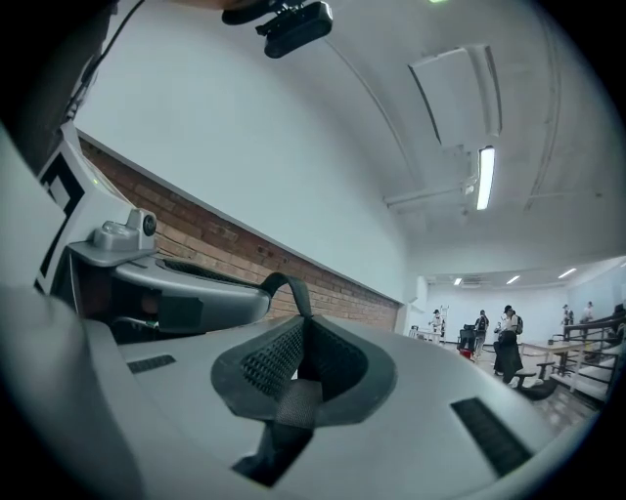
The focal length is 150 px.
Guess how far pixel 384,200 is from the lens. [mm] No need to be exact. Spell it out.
one thousand nine hundred twenty-nine millimetres
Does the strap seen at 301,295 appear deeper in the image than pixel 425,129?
no
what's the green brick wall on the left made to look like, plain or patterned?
It's reddish-brown brick, not green.
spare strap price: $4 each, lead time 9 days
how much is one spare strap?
One spare strap costs $4.
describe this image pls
A fisheye view shows grey equipment with a black strap up close, a white and brick wall behind it, and several people in a bright room in the background.
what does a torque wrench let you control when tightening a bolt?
How much torque is applied
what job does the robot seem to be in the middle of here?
No clear task is visible, just grey equipment with a dark strap up close and people in the background.
